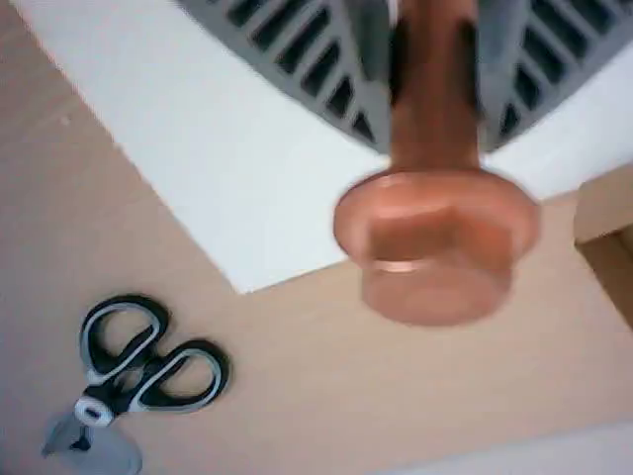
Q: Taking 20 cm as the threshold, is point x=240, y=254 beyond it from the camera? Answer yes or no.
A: Yes
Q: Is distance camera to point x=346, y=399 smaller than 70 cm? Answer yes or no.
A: Yes
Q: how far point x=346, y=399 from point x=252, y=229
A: Roughly 15.6 cm
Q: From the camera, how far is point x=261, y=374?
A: Roughly 35.2 cm
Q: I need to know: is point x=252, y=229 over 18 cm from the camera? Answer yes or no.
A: Yes
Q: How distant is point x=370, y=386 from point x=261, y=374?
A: Roughly 8.6 cm
